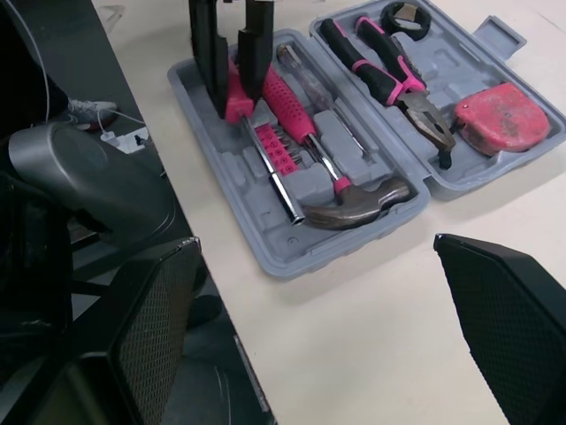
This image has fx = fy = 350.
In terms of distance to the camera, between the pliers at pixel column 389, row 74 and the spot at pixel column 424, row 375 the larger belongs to the pliers at pixel column 389, row 74.
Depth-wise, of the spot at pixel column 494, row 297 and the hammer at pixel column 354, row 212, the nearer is the spot at pixel column 494, row 297.
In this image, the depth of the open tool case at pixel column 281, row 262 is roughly 0.21 m.
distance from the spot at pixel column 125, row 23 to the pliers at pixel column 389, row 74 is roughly 0.26 m
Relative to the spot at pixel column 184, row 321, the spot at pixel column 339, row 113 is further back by 0.18 m.
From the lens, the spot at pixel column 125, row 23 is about 0.34 m away.
